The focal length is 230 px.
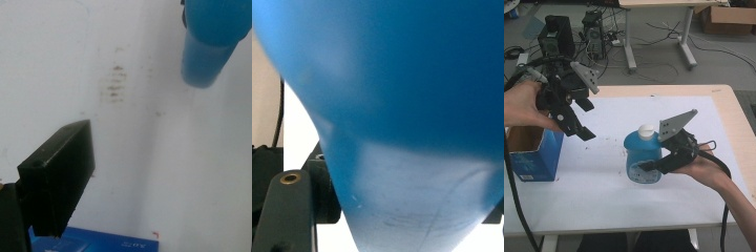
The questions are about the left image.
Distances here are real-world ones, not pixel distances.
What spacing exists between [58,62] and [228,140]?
311 millimetres

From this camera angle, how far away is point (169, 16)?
1.248 feet

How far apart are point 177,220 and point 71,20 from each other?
0.377 meters

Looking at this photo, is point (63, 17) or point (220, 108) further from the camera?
point (63, 17)

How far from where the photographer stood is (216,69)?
0.593ft

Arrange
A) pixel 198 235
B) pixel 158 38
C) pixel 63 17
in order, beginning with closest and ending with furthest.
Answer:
pixel 198 235 → pixel 158 38 → pixel 63 17

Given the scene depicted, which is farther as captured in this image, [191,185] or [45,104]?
[45,104]

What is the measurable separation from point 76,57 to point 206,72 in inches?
10.78

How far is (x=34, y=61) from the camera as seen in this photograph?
41.4 cm

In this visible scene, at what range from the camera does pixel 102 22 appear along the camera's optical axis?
40.0 cm

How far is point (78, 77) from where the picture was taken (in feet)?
1.302

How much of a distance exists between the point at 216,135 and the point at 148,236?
0.617 ft

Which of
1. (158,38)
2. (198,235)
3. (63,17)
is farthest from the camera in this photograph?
(63,17)

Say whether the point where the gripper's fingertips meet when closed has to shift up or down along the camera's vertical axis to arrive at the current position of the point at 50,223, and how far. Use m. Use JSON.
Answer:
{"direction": "down", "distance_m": 0.024}

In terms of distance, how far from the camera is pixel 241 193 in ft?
1.075

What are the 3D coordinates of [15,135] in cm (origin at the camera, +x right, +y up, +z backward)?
(-18.2, -1.5, -40.5)

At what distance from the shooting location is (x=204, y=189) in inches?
13.33

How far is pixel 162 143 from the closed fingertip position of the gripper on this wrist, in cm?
25.0

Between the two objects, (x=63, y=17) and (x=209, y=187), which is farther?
(x=63, y=17)

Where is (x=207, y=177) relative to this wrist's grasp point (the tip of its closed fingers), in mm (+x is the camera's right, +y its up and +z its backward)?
(102, -73, -228)

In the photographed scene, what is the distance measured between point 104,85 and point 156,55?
0.323ft

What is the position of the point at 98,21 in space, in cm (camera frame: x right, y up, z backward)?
(-4.7, 18.0, -40.2)

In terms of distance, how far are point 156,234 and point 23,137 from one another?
0.878 ft

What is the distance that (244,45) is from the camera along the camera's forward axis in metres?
0.352

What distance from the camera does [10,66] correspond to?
421 millimetres

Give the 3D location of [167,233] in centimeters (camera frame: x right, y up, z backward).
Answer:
(6.4, -16.4, -34.1)

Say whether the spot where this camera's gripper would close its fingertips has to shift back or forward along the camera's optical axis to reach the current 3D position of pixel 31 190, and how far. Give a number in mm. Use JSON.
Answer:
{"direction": "back", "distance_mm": 37}
